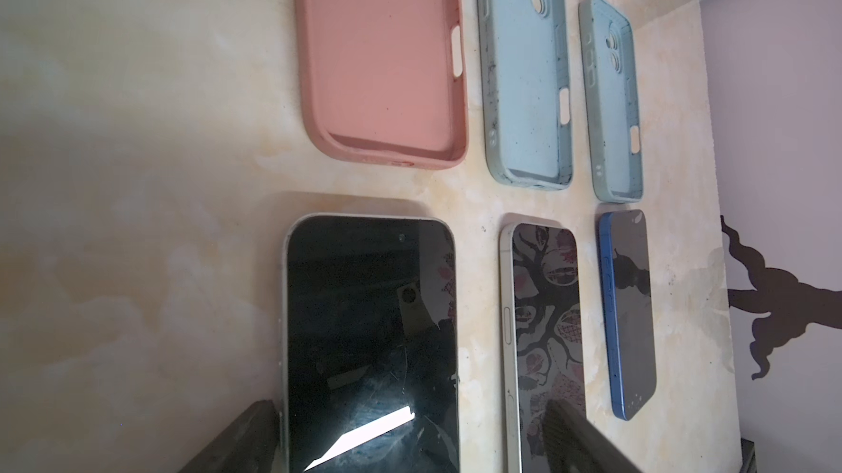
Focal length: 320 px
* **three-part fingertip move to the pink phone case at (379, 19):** left: 11 millimeters, up: 105 millimeters and forward: 93 millimeters
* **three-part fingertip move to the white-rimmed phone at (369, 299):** left: 13 millimeters, up: 19 millimeters and forward: 31 millimeters
